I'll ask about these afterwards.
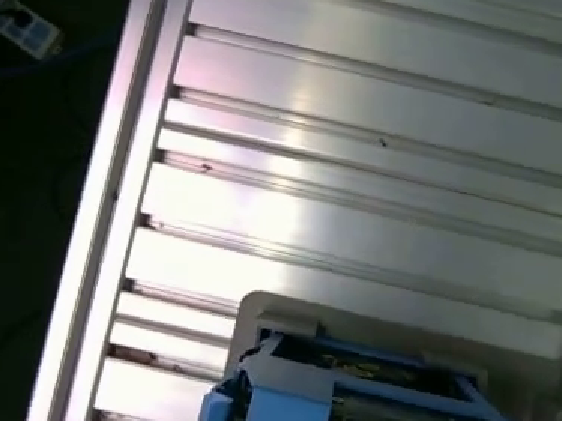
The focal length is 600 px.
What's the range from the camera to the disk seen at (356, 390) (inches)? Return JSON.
{"result_in": 8.9}
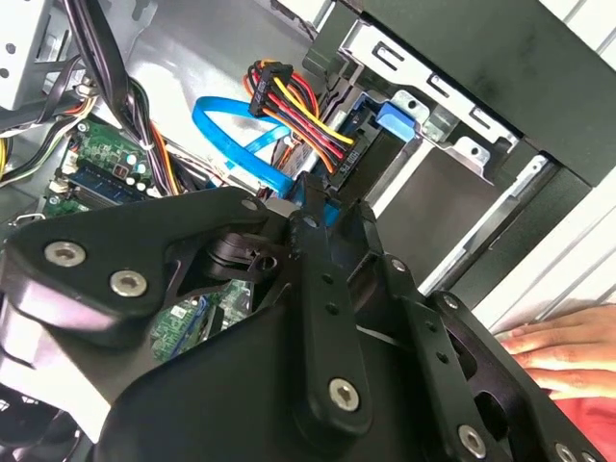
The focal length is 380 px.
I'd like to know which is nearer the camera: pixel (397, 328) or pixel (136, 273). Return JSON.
{"result": "pixel (136, 273)"}
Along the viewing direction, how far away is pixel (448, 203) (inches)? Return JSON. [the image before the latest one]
{"result_in": 13.7}
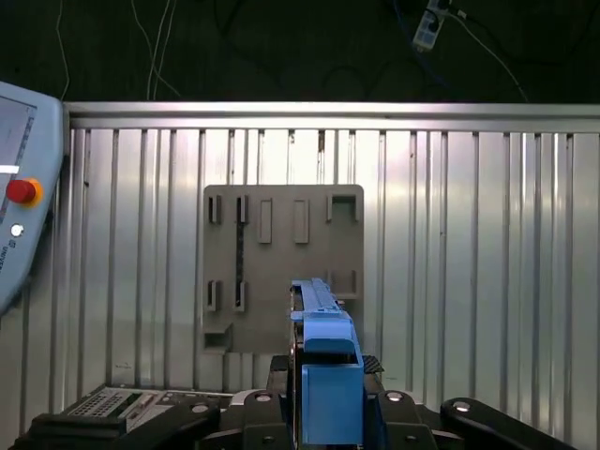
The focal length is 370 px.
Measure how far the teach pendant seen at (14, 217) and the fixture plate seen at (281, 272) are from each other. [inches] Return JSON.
{"result_in": 13.5}
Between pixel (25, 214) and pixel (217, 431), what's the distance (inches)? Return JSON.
{"result_in": 19.1}
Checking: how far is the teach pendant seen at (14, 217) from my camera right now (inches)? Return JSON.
{"result_in": 18.2}
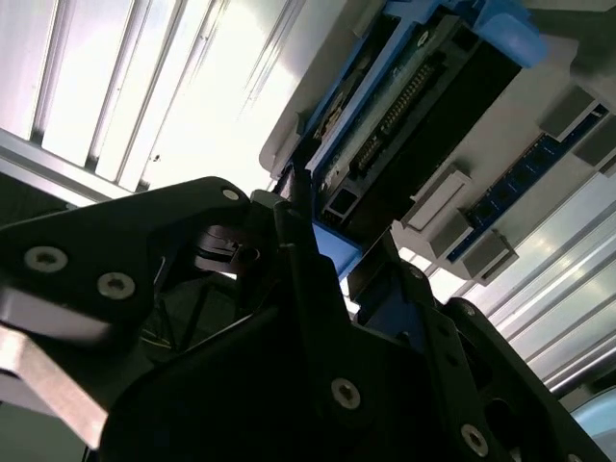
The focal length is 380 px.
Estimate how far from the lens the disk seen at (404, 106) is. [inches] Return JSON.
{"result_in": 4.3}
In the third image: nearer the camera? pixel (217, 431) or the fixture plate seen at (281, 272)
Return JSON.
{"result": "pixel (217, 431)"}
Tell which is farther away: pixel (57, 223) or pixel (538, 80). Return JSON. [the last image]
{"result": "pixel (538, 80)"}
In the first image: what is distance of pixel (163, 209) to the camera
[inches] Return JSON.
{"result_in": 14.4}
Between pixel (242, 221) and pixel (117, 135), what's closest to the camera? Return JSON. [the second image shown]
{"result": "pixel (242, 221)"}
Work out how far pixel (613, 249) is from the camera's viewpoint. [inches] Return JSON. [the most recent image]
{"result_in": 12.2}
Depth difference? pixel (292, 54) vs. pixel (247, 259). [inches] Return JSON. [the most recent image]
{"result_in": 4.9}
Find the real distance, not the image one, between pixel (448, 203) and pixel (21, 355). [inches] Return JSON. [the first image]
{"result_in": 43.7}
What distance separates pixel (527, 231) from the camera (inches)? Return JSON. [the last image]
{"result_in": 11.7}
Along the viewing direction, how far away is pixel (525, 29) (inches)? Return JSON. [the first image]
{"result_in": 13.7}
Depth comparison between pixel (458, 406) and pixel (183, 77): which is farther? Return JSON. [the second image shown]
{"result": "pixel (183, 77)"}
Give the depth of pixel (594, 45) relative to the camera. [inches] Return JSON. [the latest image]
{"result_in": 4.4}
